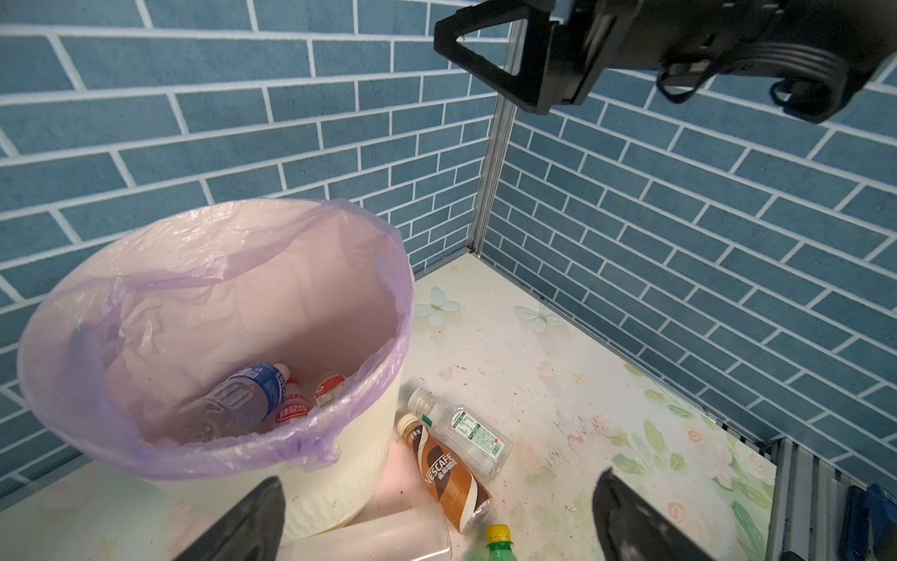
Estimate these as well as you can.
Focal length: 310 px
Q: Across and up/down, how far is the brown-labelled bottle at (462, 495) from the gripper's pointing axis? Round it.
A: right by 1 in / down by 11 in
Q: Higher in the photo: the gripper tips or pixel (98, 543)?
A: the gripper tips
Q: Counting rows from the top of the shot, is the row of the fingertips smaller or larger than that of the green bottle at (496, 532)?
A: smaller
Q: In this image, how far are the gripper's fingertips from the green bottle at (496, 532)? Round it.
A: 14 in
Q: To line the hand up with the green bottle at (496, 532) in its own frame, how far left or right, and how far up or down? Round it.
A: right by 3 in / down by 12 in
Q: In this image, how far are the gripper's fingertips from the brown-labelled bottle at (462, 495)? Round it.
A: 13 in
